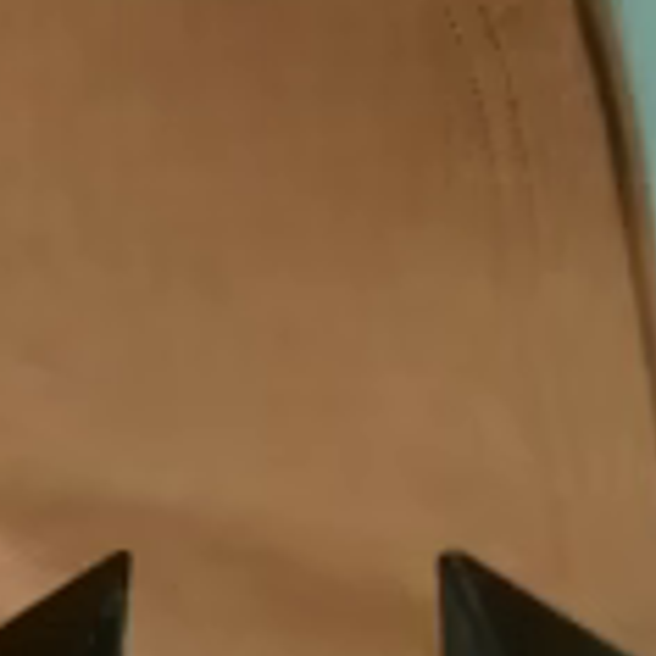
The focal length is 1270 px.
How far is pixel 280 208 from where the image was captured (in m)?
0.240

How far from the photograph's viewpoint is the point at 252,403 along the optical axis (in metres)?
0.260

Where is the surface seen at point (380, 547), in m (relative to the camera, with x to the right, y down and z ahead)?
(0.011, 0.044, 0.258)

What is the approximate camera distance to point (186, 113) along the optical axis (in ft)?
0.797

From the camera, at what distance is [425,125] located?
0.220 m

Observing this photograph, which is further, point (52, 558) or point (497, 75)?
point (52, 558)

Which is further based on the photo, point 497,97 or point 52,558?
point 52,558

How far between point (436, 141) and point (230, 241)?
0.049 meters

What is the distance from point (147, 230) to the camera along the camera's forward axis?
25.7cm

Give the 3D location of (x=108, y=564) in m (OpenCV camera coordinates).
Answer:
(-0.032, 0.035, 0.186)

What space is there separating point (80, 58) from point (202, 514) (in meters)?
0.101

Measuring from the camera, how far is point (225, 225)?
248mm

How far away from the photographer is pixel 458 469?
24.1 centimetres

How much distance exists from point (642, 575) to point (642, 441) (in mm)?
26

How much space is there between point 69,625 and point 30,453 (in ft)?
0.470

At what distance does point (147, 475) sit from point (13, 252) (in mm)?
57

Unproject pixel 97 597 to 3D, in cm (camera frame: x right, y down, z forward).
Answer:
(-3.1, 3.7, 17.1)

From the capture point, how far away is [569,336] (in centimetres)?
22.0

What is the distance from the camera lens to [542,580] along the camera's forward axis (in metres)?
0.240

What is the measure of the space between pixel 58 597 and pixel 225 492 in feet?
0.337
